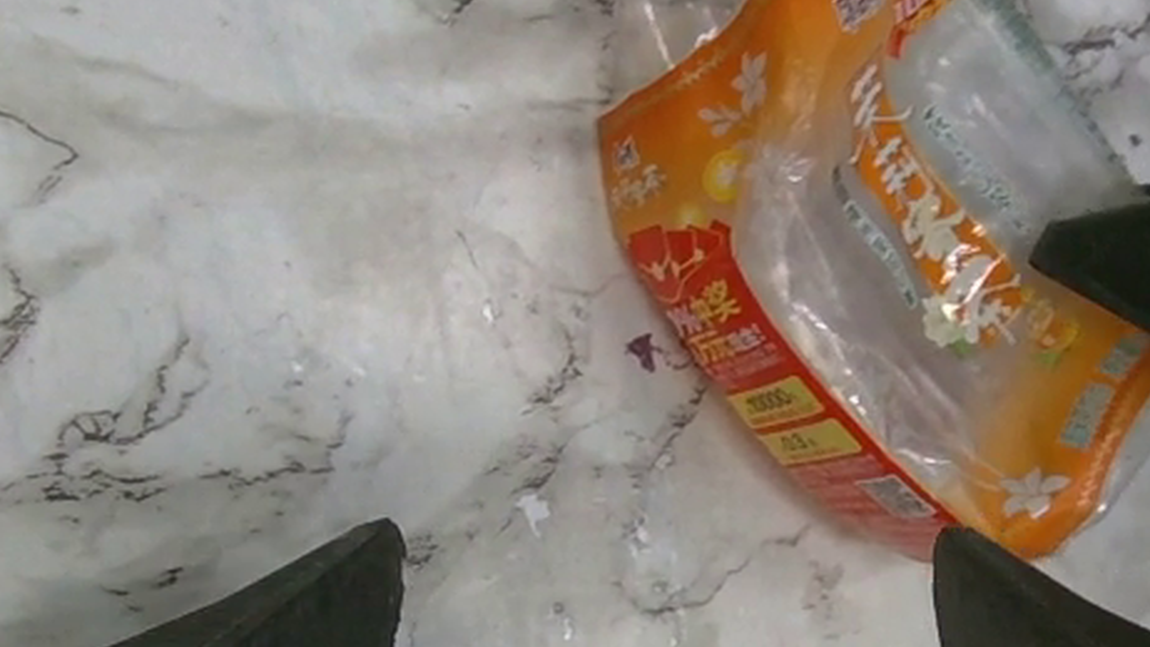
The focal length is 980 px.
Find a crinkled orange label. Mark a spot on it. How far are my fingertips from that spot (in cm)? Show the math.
Where the fingertips would meet: at (665, 549), depth ≈ 14.9 cm
Crinkled orange label: at (827, 21), depth ≈ 19.3 cm
Forward = object depth - fingertip depth = 19.3 - 14.9 = 4.4 cm
Right of the fingertips ≈ 3.0 cm
Down from the fingertips ≈ -9.9 cm
Total distance = sqrt(forward^2 + right^2 + down^2) = sqrt(4.4^2 + 3.0^2 + (-9.9)^2) = 11.2 cm
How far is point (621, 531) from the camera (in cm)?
22.7
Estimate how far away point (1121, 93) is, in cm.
34.9
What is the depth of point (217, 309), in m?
0.180
